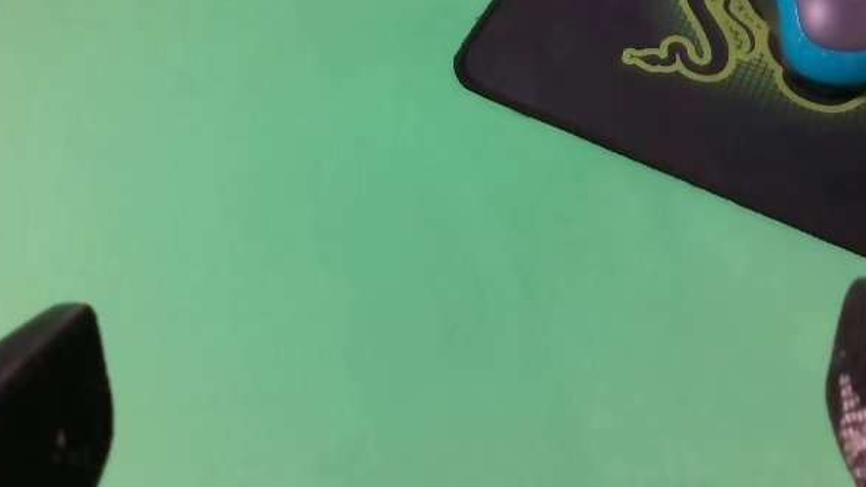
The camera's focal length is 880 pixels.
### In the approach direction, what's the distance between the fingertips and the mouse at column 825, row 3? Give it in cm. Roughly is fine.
28

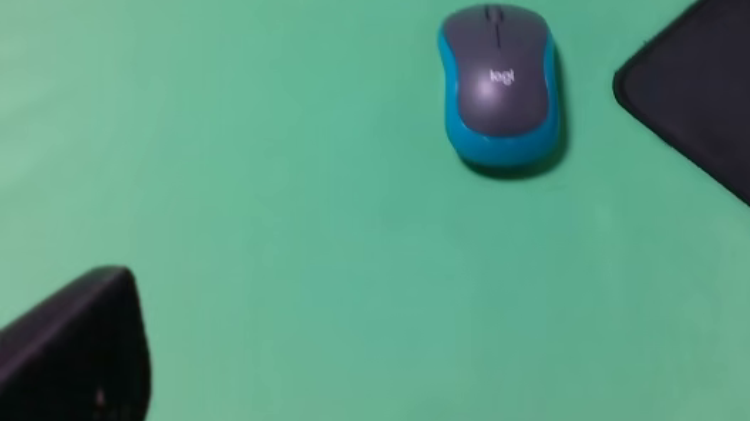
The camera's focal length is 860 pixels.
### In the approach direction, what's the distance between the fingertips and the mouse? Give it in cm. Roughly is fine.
27

